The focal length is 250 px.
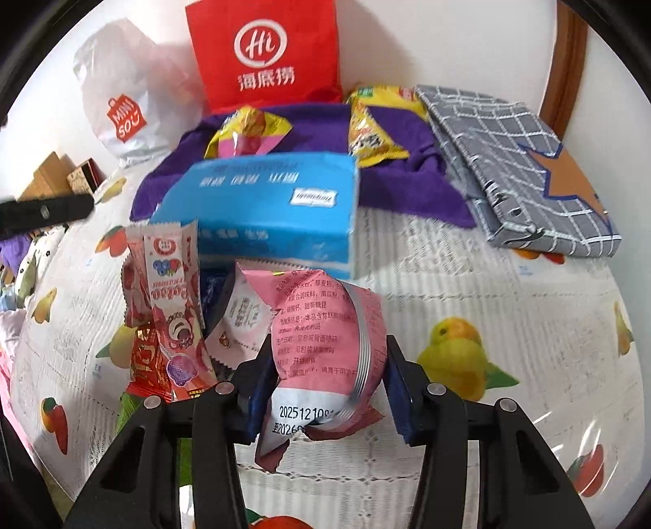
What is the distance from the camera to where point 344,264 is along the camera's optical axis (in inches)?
6.27

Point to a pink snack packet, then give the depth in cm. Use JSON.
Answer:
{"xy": [326, 346], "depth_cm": 8.0}

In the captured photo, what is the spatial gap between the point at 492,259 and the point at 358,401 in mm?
179

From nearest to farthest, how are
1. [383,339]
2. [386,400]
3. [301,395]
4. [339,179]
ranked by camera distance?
[301,395] → [383,339] → [386,400] → [339,179]

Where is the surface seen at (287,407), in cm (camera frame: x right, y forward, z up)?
(-1.4, 7.0, -4.1)

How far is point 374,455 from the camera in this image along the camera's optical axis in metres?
0.110

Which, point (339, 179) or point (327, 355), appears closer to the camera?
point (327, 355)

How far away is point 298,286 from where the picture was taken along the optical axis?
9.3 cm

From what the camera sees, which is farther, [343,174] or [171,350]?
[343,174]

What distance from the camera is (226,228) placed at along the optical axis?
14.4cm

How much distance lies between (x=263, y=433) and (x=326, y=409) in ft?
0.075

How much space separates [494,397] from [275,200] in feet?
0.619

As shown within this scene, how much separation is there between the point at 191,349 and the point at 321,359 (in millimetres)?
81

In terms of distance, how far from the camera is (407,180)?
196 mm

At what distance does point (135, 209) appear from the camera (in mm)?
238

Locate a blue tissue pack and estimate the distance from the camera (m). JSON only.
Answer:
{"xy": [265, 204], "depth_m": 0.145}

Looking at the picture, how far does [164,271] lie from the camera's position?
4.61 inches

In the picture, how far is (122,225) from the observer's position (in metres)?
0.242

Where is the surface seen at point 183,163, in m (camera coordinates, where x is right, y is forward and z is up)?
(-0.199, 0.272, 0.153)
